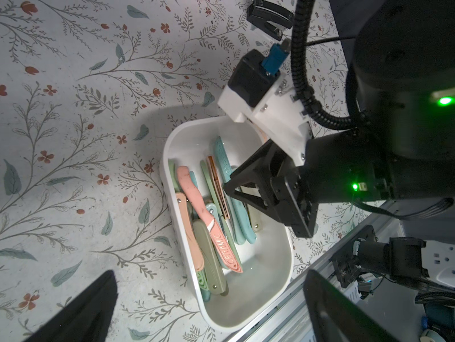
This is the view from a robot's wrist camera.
Q1. The white storage box at x=256, y=286: how far in front of the fingers, along the direction the hand points, in metres? A rough figure will do.
A1. 0.12 m in the pointing direction.

Q2. What lateral offset do the fingertips have to make up to be aligned with the white storage box at x=256, y=286, in metres? A rough figure will do.
A2. I'd say 0.07 m to the right.

Q3. Which way, up or down in the wrist camera picture, should the jaws move so they point straight at the white storage box at x=256, y=286?
A3. That's a move down.

